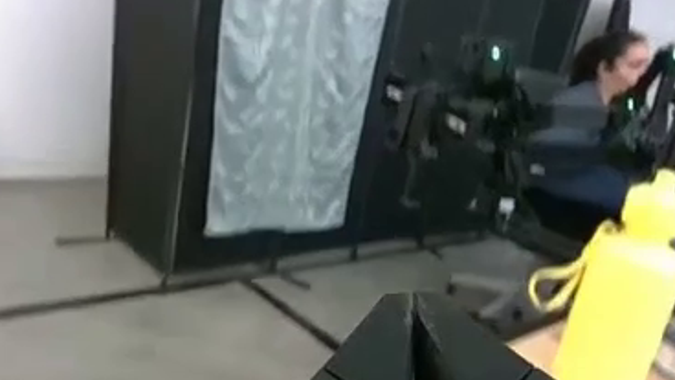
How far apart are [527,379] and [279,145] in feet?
8.393

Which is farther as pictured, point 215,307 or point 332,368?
point 215,307

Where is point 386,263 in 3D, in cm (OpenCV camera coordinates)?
(26.4, 39.4, 318.0)

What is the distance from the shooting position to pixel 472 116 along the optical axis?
81.4 cm

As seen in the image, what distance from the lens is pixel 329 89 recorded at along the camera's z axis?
2.692 m

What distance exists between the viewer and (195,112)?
2.309 meters

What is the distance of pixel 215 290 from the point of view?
2514 millimetres

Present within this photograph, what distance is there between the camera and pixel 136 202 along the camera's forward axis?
2621 mm

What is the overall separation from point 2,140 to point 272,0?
5.362ft

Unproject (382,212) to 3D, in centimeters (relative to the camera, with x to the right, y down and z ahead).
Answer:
(24.4, 12.0, 319.4)

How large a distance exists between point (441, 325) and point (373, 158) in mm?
2936

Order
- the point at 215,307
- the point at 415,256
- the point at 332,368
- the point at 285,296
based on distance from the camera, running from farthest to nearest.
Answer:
the point at 415,256, the point at 285,296, the point at 215,307, the point at 332,368

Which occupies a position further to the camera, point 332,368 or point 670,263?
point 670,263

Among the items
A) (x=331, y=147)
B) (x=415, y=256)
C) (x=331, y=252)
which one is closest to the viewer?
(x=331, y=147)

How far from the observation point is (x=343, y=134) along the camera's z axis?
2829 millimetres

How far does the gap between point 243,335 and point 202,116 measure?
33.32 inches

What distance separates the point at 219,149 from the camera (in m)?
2.420

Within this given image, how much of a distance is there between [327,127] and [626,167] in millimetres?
1911

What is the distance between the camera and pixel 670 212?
17.12 inches

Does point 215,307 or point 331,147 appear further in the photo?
point 331,147

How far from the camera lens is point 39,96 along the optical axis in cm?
308.8

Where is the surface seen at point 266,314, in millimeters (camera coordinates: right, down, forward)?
(-281, 502, 2393)

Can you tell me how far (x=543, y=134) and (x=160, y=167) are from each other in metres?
1.868
